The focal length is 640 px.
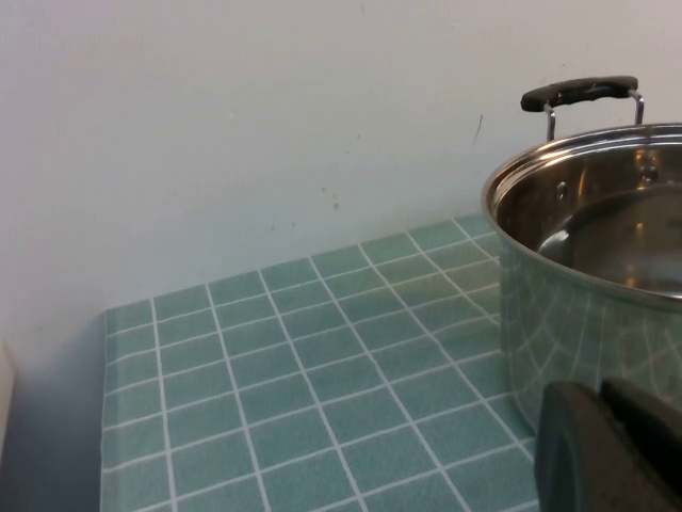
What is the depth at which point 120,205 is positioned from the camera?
543 millimetres

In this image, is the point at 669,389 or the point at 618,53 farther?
the point at 618,53

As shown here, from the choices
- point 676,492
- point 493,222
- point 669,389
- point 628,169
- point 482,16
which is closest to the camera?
point 676,492

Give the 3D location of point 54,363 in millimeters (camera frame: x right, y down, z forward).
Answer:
(-255, 89, 588)

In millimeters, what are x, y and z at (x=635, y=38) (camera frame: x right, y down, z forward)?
(285, -216, 618)

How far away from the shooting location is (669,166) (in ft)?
1.40

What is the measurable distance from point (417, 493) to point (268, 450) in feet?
0.34

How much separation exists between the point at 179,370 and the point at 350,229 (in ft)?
0.71

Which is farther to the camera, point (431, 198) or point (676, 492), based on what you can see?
point (431, 198)

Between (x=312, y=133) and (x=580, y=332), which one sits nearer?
(x=580, y=332)

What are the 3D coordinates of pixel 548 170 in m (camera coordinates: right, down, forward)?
(0.136, -0.061, 0.417)

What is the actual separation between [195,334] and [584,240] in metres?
0.31

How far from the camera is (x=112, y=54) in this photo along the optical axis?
0.49 m

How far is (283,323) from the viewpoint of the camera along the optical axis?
517 mm

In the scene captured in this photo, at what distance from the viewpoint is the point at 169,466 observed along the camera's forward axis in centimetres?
40.4

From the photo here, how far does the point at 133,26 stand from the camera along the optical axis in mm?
486

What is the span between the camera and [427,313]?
0.50 meters

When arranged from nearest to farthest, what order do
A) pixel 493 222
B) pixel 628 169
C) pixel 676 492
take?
pixel 676 492, pixel 493 222, pixel 628 169

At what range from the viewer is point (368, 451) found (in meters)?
0.37

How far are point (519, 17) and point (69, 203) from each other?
1.370 feet

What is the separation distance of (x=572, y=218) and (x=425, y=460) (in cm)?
19.1

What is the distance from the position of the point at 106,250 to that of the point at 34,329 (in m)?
0.10

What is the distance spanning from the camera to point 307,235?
1.992 ft
